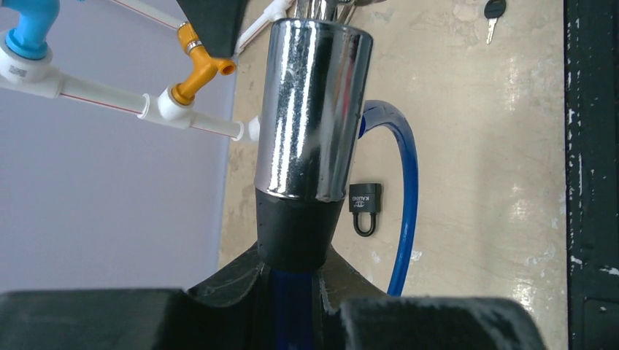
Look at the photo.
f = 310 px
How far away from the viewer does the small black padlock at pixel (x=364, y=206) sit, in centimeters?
51.2 centimeters
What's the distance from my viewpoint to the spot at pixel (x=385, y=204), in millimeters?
517 millimeters
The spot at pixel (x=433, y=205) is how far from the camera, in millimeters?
466 millimeters
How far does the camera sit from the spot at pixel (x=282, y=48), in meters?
0.069 meters
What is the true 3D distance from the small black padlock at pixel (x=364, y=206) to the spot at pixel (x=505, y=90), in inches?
10.2 inches
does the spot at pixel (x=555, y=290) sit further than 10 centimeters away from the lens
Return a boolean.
True
